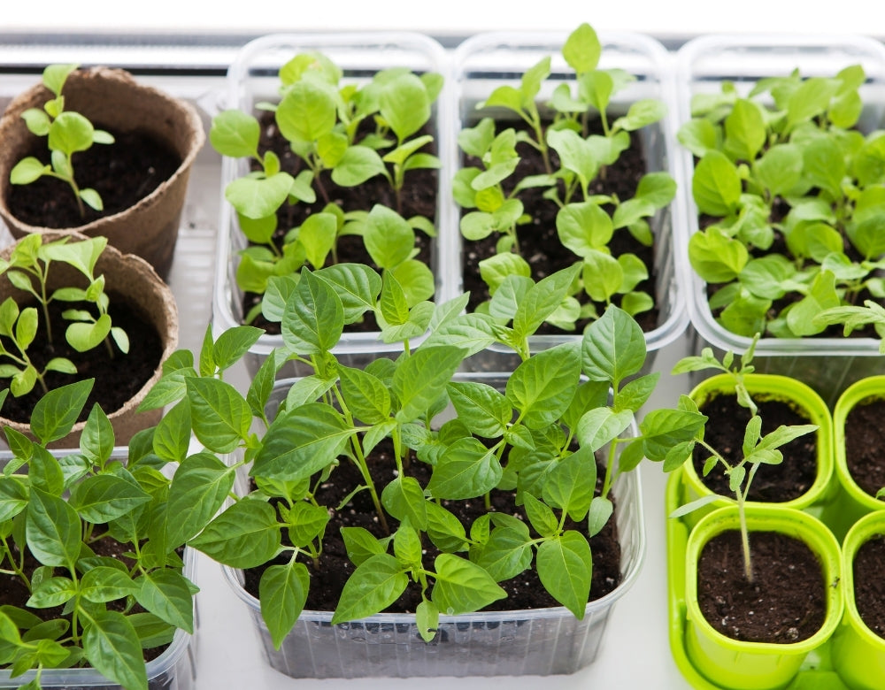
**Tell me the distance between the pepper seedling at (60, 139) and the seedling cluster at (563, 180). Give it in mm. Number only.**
232

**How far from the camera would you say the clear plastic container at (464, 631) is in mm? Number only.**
601

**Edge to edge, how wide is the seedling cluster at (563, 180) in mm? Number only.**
95

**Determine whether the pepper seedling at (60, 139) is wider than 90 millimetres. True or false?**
false

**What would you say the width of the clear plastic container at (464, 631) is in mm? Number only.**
146

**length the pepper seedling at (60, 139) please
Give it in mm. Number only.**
67

